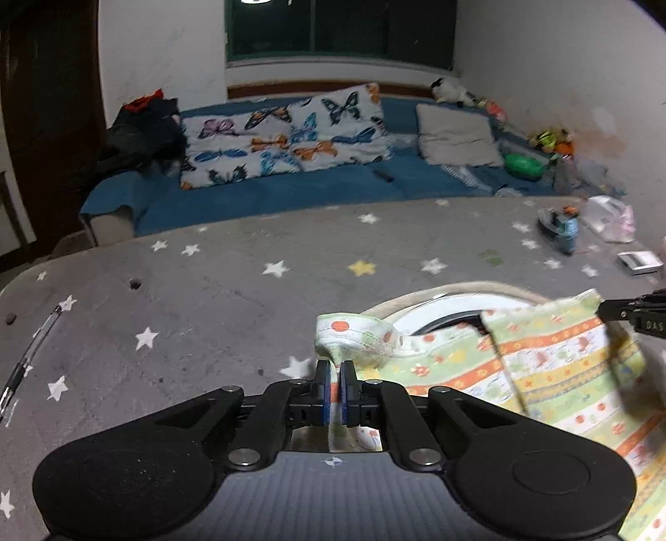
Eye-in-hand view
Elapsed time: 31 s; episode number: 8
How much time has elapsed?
31 s
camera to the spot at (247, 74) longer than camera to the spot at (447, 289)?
Yes.
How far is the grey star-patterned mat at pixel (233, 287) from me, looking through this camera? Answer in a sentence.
Its depth is about 0.277 meters.
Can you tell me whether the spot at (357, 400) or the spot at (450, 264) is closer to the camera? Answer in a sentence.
The spot at (357, 400) is closer.
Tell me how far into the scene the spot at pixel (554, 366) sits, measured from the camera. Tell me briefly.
Looks like 0.208 meters.
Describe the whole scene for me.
A black gripper holds part of a colourful striped cloth over a grey surface printed with stars, and another dark gripper is visible at the right edge. Behind it is a blue sofa with butterfly-print pillows, a plain pale cushion and some toys. A dark window and white walls are in the background.
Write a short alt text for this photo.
A black gripper holds a colourful striped cloth over a grey star-patterned surface, with a blue sofa behind.
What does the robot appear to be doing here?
Handling a patterned cloth
